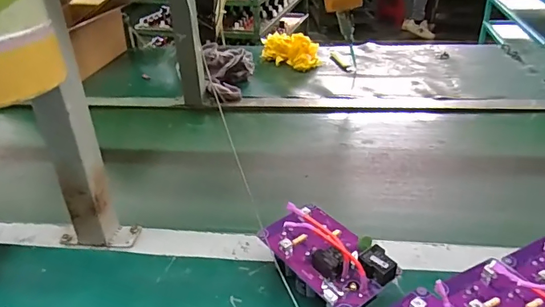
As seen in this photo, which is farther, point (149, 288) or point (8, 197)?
point (8, 197)

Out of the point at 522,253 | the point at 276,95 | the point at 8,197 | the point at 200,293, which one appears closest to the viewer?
the point at 522,253

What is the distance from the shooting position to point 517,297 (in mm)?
399

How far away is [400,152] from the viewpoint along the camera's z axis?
74.3 centimetres

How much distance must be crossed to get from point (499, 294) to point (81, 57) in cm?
109.6

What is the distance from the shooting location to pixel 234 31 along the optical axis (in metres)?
1.653

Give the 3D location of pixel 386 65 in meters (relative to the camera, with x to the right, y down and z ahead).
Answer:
(0.286, -0.221, 1.098)

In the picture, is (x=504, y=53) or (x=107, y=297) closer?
(x=107, y=297)

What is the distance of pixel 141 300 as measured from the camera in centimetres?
48.6

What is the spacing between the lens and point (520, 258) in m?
0.439

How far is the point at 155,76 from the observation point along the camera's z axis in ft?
3.627

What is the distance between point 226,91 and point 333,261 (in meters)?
0.602

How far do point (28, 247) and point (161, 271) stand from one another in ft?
0.649

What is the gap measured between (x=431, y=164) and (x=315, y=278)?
1.181ft

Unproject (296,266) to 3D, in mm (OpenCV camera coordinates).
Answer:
(25, 117, 452)

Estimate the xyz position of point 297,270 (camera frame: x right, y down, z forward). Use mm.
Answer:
(25, 119, 449)

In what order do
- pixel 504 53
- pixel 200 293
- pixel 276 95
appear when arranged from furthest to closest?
1. pixel 504 53
2. pixel 276 95
3. pixel 200 293

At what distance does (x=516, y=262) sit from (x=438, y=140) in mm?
369

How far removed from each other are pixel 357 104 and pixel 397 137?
15.6 cm

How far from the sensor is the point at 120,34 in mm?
1265

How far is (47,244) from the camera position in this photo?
578 millimetres

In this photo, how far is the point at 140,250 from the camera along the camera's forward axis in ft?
1.822

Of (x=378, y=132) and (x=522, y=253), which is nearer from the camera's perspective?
(x=522, y=253)
